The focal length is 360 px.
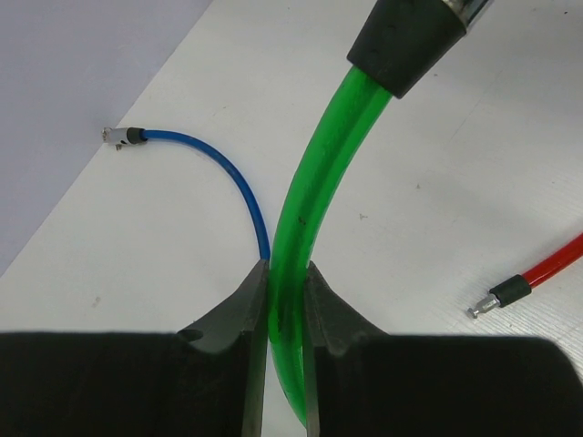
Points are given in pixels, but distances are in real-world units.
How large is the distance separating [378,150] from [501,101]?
12.3 cm

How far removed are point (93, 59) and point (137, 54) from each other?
6.4cm

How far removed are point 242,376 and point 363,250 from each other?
0.962 feet

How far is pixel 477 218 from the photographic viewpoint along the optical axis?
0.31 meters

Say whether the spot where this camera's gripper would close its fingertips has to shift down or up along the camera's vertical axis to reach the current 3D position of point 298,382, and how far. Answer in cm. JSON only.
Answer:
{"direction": "down", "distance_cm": 4.0}

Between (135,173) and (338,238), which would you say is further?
(135,173)

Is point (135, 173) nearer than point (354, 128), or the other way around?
point (354, 128)

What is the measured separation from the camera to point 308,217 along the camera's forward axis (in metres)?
0.10

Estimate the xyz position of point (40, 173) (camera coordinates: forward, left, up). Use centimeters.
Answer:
(51.9, 37.7, 7.4)

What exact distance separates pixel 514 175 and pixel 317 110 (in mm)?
219

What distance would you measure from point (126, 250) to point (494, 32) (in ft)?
1.65

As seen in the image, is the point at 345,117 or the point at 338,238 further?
the point at 338,238

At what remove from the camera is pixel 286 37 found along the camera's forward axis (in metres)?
0.48

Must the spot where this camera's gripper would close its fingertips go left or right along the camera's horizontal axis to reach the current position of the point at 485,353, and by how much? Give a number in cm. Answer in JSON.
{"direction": "right", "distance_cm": 2.2}

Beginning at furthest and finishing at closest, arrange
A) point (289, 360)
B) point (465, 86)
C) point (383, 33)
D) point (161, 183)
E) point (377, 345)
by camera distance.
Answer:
1. point (161, 183)
2. point (465, 86)
3. point (289, 360)
4. point (383, 33)
5. point (377, 345)

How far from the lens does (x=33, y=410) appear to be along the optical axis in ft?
0.10

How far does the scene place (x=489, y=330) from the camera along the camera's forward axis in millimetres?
281

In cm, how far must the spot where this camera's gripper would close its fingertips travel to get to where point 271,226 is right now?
24.4

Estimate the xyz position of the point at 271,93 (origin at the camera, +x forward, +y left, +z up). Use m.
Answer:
(0.455, 0.030, 0.168)

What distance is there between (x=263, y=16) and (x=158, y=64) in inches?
7.30

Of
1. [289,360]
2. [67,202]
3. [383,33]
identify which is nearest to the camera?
[383,33]

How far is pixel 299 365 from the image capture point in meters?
0.13

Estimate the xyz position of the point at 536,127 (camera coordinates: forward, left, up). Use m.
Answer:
(0.316, -0.218, 0.087)

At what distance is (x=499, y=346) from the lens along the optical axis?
3.4 cm

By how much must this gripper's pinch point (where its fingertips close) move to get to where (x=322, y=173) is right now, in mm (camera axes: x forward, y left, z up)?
(-56, -11, 32)

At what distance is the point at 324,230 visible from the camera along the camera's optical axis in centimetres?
36.5

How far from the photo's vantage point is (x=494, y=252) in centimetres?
29.7
